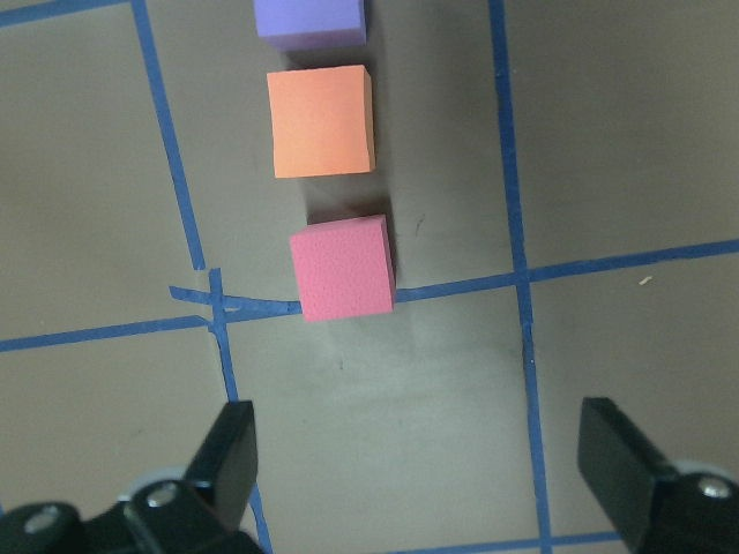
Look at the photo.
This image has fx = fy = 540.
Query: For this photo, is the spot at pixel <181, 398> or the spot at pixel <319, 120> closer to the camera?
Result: I'd say the spot at pixel <319, 120>.
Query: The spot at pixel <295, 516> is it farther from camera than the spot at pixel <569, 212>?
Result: yes
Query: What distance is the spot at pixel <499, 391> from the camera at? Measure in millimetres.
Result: Around 426 mm.
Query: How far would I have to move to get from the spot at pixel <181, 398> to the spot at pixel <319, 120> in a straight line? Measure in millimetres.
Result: The distance is about 260 mm.
